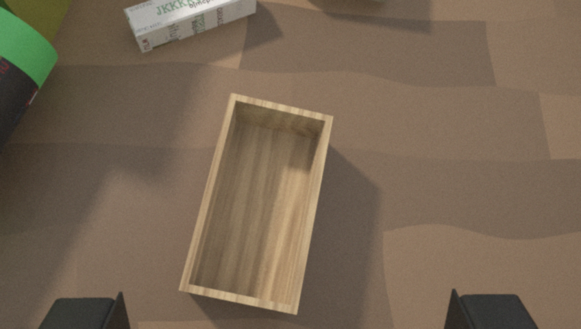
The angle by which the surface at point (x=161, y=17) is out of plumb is 90 deg.
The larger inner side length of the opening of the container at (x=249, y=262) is 7.0cm.
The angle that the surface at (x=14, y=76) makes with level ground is 68 deg.
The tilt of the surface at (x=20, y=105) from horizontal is 87 deg.
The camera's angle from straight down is 17 deg.
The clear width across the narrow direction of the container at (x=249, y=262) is 3.6cm.
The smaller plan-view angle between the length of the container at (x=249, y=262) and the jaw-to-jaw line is 78 deg.
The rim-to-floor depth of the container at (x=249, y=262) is 2.2cm.
